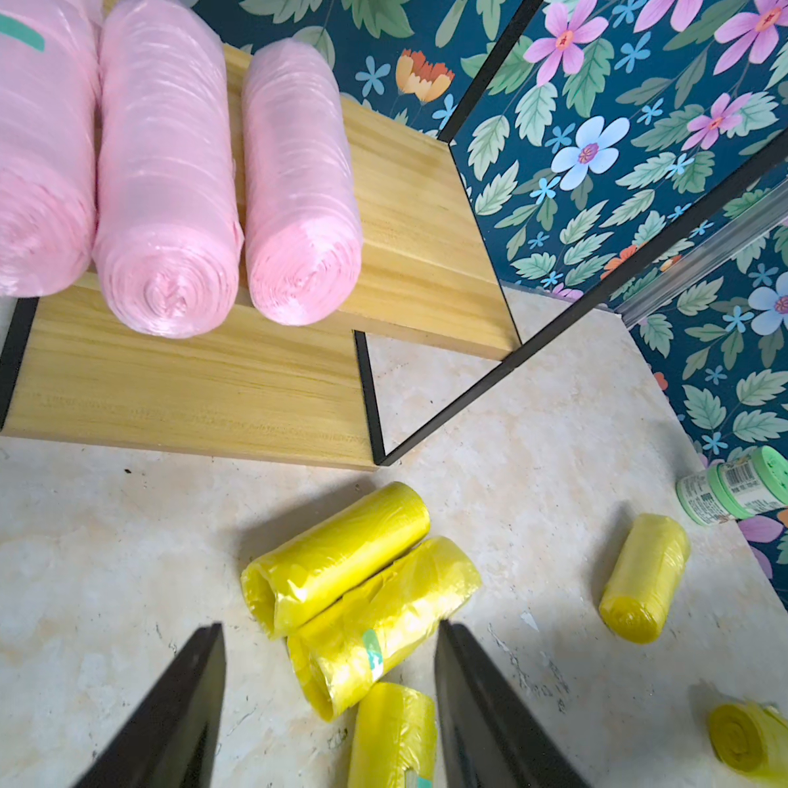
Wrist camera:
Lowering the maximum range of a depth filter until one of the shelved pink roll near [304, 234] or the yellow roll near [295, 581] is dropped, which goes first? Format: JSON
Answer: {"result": "the yellow roll"}
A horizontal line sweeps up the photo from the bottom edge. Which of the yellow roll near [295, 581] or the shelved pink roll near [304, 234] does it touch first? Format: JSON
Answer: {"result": "the yellow roll"}
